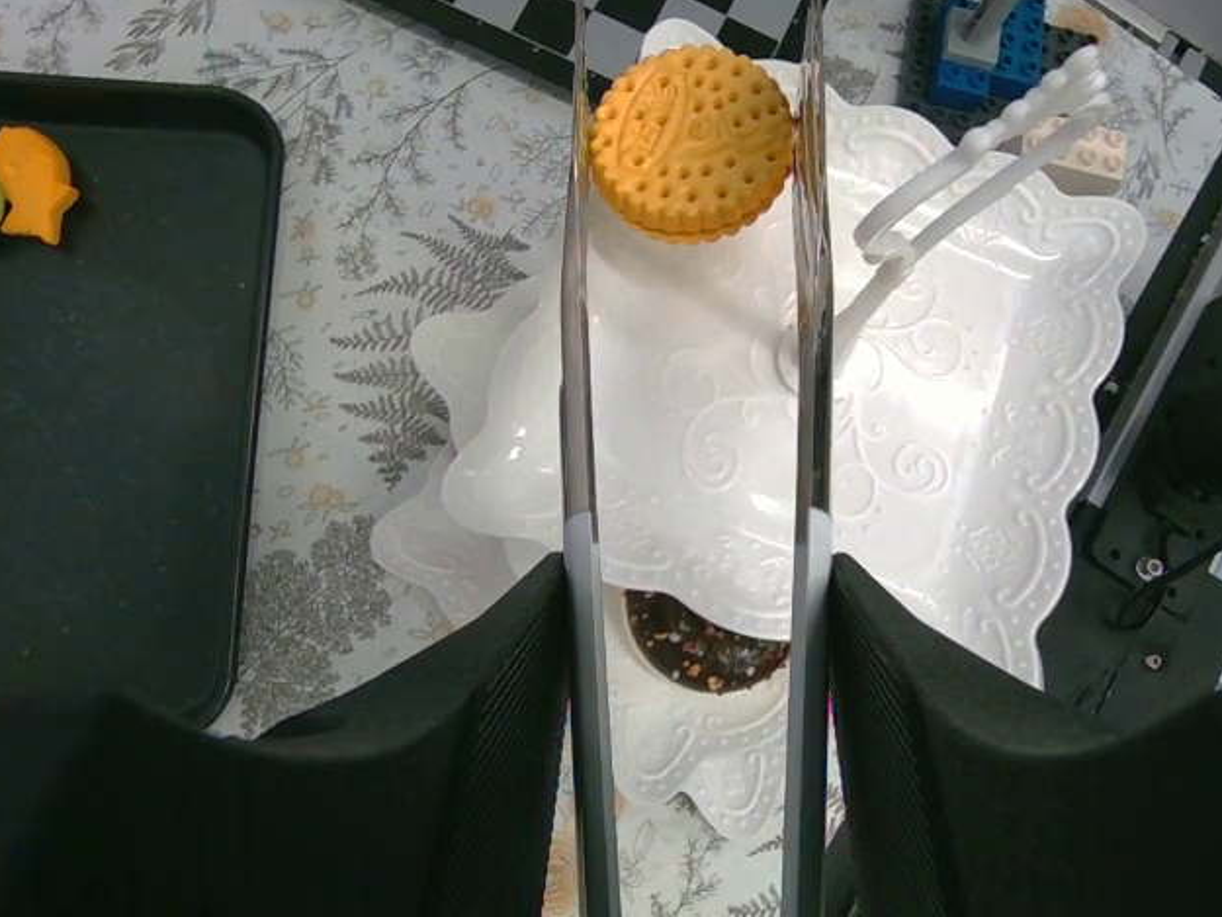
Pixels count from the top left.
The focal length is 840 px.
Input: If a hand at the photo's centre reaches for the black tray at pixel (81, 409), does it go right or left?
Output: left
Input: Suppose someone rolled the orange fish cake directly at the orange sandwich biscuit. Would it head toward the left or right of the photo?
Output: right
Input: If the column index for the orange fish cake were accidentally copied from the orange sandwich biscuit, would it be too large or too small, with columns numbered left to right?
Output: too large
